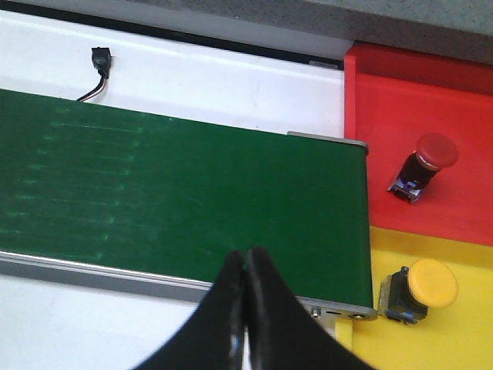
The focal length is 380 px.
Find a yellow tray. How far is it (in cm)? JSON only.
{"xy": [462, 339], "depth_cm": 34.4}
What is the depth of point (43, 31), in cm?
49.1
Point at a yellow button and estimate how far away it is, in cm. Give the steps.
Pixel: (424, 287)
Opposite edges: (408, 283), (457, 283)
Span in pixels = 457 - 408 = 49 px
True span ≈ 3.7 cm
Distance from the camera = focal length * true span / span in pixels = 380 * 3.7 / 49 = 28.7 cm
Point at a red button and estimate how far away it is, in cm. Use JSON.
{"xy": [429, 159], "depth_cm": 35.5}
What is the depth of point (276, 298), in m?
0.084
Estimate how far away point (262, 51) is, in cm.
51.1
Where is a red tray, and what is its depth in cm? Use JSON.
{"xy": [400, 101], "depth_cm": 48.9}
